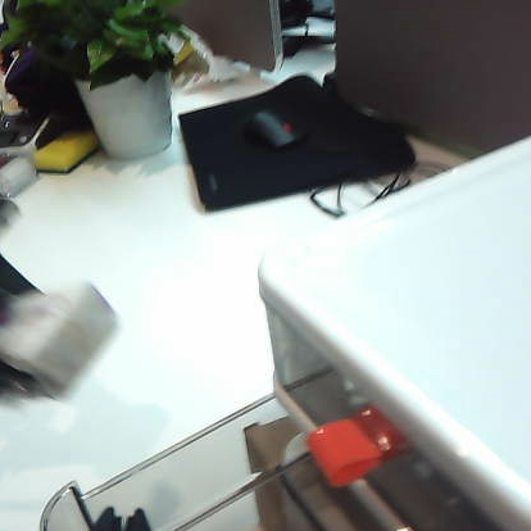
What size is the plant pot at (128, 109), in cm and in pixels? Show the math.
Actual span: about 12.8 cm
Opposite edges: (123, 78), (132, 157)
Apparent span = sqrt((132 - 123)^2 + (157 - 78)^2) = 80 px
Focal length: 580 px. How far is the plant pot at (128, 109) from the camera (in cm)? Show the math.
Distance from the camera = focal length * actual span / apparent span = 580 * 12.8 / 80 = 92.8 cm
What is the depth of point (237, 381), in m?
0.51
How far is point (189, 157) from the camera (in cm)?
87.3
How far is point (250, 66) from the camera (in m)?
1.19
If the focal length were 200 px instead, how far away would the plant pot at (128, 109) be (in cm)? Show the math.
Distance from the camera = focal length * actual span / apparent span = 200 * 12.8 / 80 = 32.0 cm
